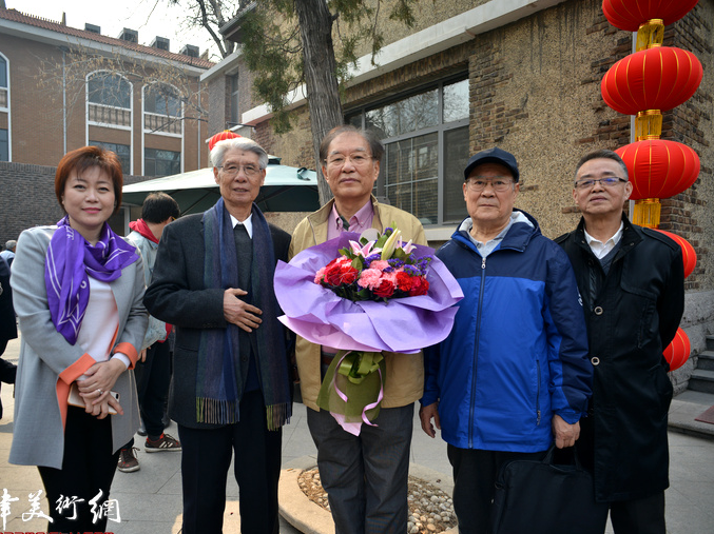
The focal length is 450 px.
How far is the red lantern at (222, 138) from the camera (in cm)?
244.1
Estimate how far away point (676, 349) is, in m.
3.705
